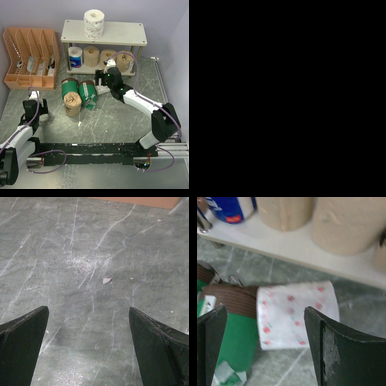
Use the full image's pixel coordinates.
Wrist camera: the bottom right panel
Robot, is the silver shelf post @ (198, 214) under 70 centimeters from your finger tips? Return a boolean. True
